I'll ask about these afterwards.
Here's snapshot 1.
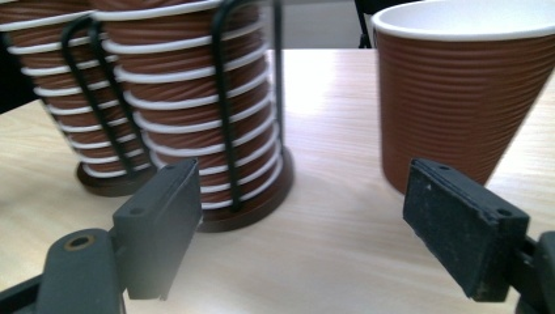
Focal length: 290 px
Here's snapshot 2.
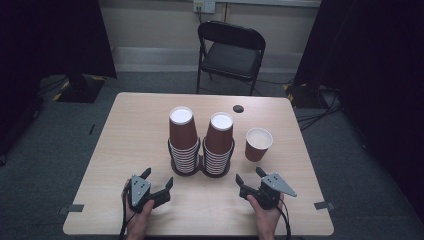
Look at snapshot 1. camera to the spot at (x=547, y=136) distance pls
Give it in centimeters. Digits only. 22.8
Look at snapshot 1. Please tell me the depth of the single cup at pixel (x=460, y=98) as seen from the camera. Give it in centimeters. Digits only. 13.2
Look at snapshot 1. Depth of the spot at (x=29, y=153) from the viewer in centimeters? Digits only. 31.3
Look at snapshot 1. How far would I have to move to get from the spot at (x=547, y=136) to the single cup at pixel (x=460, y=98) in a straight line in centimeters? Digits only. 16.4
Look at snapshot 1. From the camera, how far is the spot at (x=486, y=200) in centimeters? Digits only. 6.8
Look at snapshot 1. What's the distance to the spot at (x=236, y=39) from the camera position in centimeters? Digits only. 14.1
